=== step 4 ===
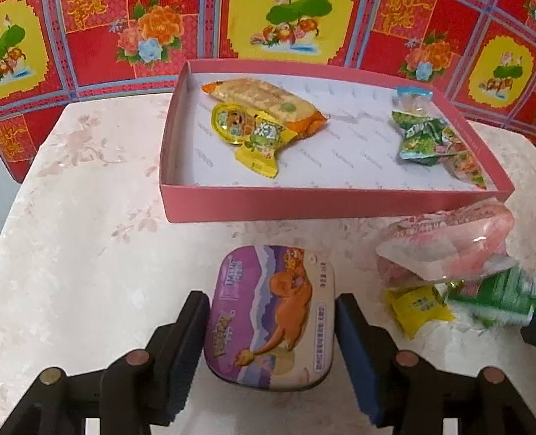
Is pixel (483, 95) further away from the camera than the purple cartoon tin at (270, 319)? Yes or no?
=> Yes.
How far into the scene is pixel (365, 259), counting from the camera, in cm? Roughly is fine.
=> Around 18cm.
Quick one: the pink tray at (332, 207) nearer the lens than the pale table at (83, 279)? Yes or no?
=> No.
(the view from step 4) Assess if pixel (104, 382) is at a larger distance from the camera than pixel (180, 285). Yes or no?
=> No.
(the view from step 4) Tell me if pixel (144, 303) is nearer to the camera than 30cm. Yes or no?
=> Yes.
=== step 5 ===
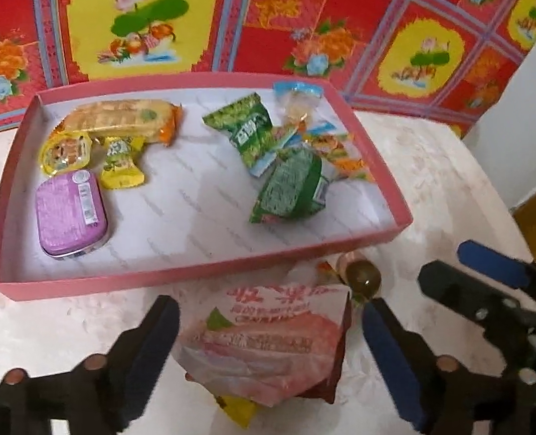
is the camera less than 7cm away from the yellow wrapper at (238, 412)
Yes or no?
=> No.
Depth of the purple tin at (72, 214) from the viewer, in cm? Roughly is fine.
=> Around 16cm.
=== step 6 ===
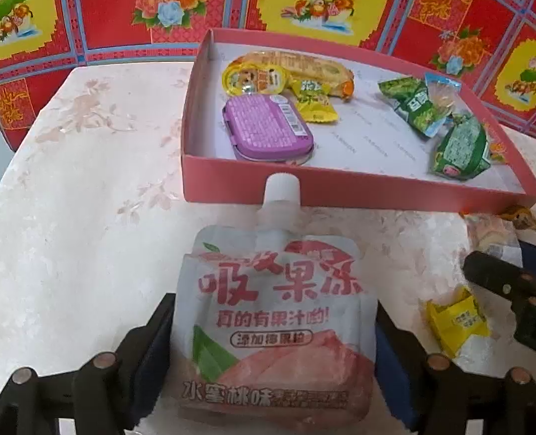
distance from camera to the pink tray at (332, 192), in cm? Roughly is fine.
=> Around 16cm.
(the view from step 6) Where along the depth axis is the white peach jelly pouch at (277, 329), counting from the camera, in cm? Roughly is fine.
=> Around 9cm.
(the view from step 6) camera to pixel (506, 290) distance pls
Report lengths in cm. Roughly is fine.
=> Around 12cm.
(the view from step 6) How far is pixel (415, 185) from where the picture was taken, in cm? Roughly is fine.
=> Around 15cm.
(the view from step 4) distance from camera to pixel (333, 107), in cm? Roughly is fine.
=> Around 28cm.
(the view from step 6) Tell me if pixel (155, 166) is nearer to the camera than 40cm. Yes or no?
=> Yes.
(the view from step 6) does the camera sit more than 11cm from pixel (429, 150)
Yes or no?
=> Yes.
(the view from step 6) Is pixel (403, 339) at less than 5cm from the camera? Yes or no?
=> No.
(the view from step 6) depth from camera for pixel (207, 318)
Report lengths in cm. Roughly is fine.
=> Around 9cm.
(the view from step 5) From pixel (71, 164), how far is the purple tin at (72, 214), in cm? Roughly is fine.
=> Around 5cm.
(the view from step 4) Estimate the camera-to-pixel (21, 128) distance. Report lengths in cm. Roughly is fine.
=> Around 26cm.
